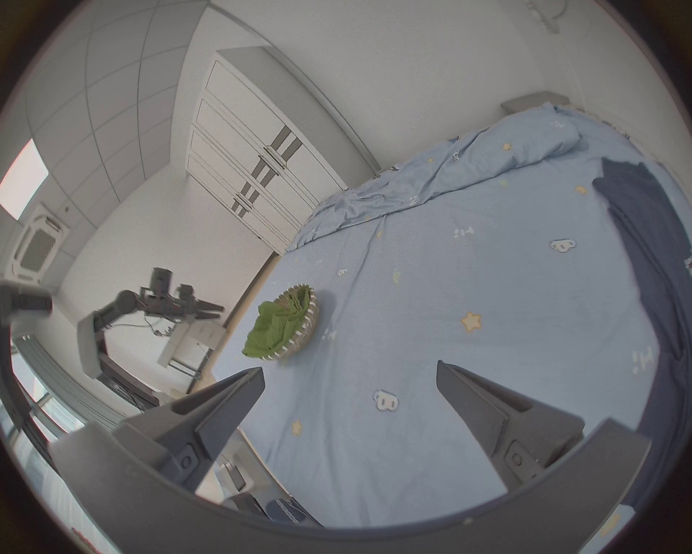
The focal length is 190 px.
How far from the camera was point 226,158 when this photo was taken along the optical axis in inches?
56.18

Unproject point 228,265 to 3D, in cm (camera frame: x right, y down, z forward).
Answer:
(-204.8, -20.8, 296.7)

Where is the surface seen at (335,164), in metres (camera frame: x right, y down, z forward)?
(-0.069, -0.839, 1.260)

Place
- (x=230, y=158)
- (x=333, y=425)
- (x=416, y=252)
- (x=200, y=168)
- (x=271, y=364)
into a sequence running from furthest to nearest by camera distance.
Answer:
(x=200, y=168) > (x=230, y=158) > (x=271, y=364) > (x=416, y=252) > (x=333, y=425)

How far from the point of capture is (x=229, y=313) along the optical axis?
116.88 inches

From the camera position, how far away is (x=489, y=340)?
0.240 metres

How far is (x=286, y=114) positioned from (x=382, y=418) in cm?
159.6

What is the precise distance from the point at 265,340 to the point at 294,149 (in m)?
1.329

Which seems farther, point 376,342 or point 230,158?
point 230,158

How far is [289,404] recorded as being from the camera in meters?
0.408

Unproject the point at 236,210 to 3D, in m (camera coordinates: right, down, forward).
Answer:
(-1.375, -0.855, 2.084)

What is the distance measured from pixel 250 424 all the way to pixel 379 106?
1.987 meters

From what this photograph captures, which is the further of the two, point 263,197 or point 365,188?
point 263,197

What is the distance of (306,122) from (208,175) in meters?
1.432

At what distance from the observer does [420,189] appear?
1.976 feet

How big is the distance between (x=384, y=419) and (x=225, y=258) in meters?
3.483

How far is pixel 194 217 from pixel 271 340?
3.371 m

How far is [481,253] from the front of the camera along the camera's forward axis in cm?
34.0

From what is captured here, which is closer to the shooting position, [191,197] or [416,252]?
[416,252]

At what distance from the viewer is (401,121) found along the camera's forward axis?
1169 millimetres

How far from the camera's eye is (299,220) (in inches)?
72.20

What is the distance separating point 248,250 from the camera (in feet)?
10.574

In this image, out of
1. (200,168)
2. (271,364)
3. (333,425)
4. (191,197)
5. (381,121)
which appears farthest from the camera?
(191,197)
